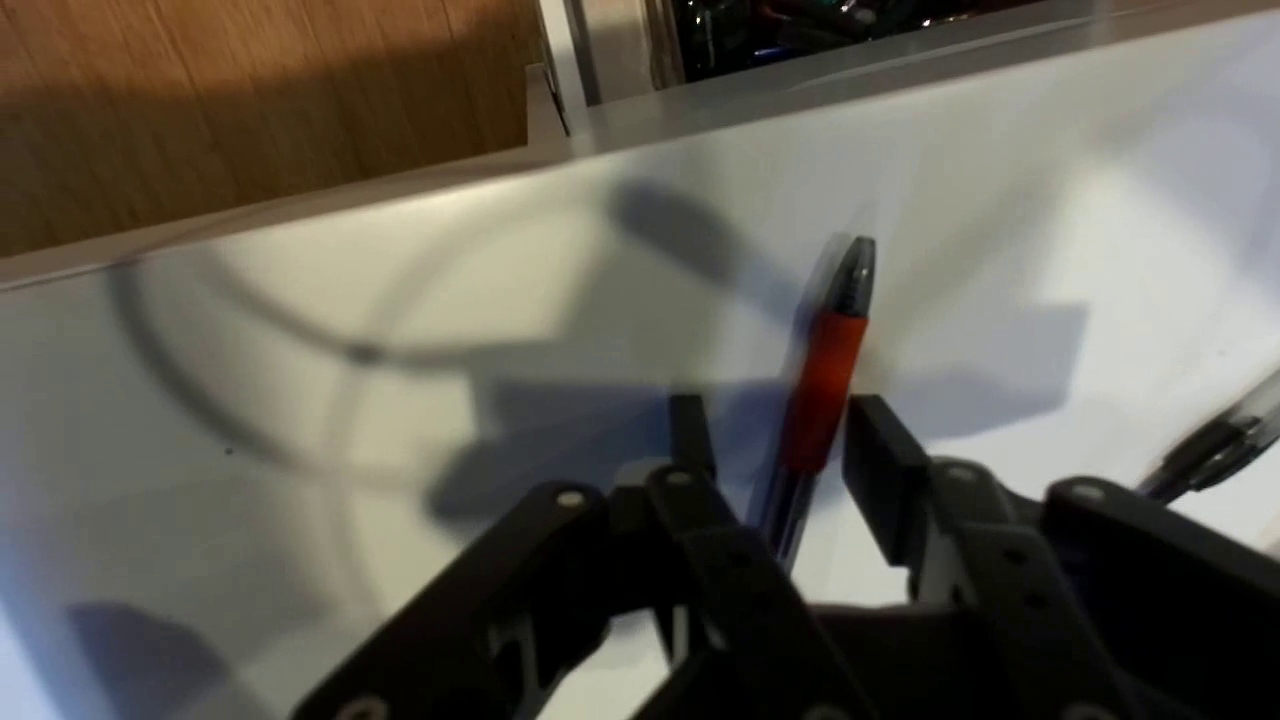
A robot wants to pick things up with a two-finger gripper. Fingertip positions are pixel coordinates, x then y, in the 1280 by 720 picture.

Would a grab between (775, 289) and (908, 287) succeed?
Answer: No

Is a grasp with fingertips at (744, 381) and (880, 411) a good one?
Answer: Yes

